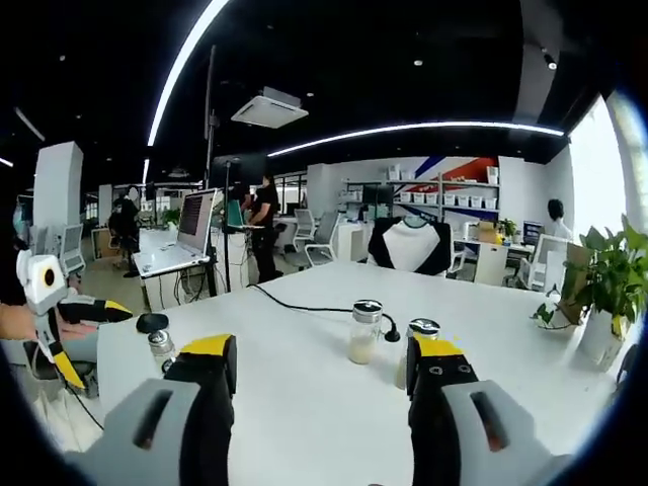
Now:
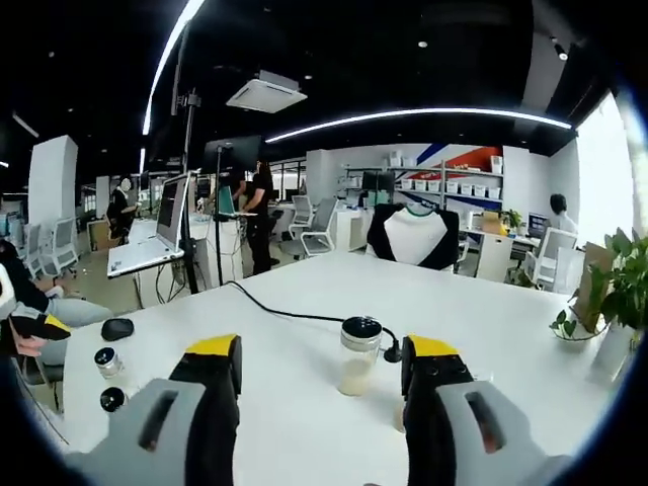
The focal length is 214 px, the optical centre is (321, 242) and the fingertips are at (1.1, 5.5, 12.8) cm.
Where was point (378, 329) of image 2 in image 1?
[380, 309]
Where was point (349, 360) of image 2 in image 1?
[358, 337]
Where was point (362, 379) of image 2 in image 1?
[369, 349]
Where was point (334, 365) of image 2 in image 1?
[345, 344]
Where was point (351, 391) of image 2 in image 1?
[360, 359]
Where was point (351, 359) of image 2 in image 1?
[360, 336]
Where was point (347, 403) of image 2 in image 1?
[358, 369]
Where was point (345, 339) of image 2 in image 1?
[356, 314]
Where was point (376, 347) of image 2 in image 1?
[377, 327]
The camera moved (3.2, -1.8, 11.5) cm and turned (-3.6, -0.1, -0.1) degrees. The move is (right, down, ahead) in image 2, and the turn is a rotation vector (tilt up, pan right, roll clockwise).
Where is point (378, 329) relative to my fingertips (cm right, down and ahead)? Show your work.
In image 1: (380, 309)
Lens distortion: too large to triangulate
Depth: about 24.5 cm
Right of the camera: about 7.1 cm
Down from the camera: about 11.0 cm
Offset = (right, down, depth) - fingertips = (7.1, 11.0, 24.5) - (1.1, 5.5, 12.8) = (6.0, 5.5, 11.7) cm
Would the fingertips close on that exact spot? no
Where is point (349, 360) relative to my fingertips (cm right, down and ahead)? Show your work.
In image 1: (358, 337)
Lens distortion: too large to triangulate
Depth: about 24.4 cm
Right of the camera: about 3.7 cm
Down from the camera: about 15.4 cm
Offset = (right, down, depth) - fingertips = (3.7, 15.4, 24.4) - (1.1, 5.5, 12.8) = (2.6, 9.9, 11.6) cm
Would the fingertips close on that exact spot? no
